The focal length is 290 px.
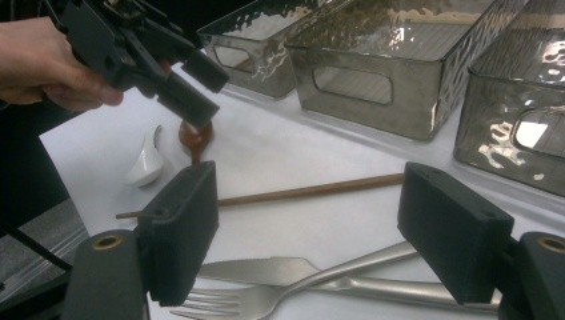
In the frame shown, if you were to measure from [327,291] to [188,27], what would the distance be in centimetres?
116.6

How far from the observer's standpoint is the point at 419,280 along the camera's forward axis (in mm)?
172

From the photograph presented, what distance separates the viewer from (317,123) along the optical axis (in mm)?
312

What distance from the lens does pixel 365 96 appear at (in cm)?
27.8

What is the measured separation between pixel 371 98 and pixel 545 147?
13.8 cm

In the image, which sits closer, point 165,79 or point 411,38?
point 165,79

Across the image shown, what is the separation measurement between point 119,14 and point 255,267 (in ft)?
0.665

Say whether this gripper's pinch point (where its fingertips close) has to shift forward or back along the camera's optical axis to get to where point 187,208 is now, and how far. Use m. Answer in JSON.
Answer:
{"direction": "back", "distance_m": 0.038}

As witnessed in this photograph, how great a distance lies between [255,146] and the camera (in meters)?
0.308

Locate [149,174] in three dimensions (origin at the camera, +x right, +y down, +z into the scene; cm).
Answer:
(-13.9, 1.5, 30.5)

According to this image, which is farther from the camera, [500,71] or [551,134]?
[500,71]

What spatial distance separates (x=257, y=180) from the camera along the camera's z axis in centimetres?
26.9

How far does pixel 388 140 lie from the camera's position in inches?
10.50

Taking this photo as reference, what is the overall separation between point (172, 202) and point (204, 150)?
258 mm

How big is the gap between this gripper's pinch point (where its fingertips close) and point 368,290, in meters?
0.101

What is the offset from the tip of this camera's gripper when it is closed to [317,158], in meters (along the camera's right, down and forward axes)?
(0.025, -0.009, 0.160)

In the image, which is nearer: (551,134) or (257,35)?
(551,134)

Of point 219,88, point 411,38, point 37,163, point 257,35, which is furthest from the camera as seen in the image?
point 37,163

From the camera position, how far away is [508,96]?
170mm

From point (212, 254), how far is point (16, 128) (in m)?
1.227

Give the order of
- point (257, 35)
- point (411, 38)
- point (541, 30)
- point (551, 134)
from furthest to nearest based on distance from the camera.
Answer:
point (257, 35), point (411, 38), point (541, 30), point (551, 134)

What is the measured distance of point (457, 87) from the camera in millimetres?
252

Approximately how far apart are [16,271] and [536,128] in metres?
1.584

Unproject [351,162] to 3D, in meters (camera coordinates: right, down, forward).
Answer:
(0.061, 0.002, 0.259)

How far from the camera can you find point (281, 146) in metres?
0.298

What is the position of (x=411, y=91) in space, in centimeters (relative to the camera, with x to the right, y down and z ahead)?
(10.1, -5.4, 22.6)

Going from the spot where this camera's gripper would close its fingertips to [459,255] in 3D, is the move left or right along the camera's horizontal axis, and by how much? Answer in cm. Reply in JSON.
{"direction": "right", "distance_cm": 3.6}
